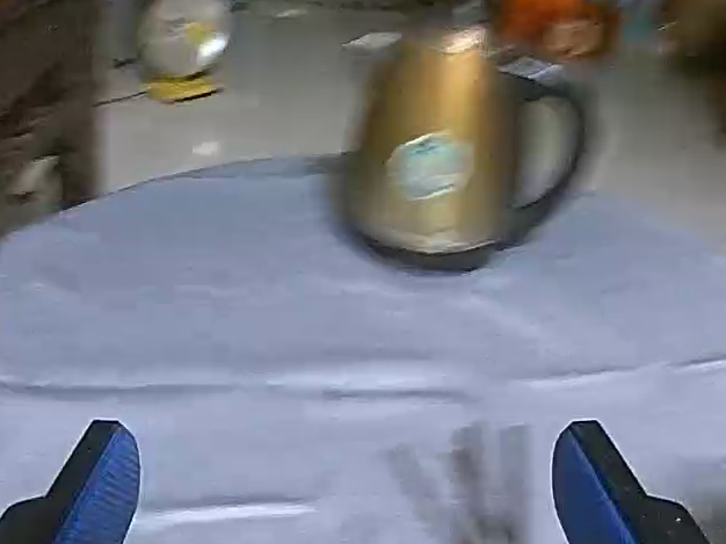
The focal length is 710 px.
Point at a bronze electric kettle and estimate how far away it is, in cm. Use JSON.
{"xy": [434, 165], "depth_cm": 58.0}
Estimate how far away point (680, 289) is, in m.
0.65
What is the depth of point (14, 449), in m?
0.39
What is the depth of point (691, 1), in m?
4.38
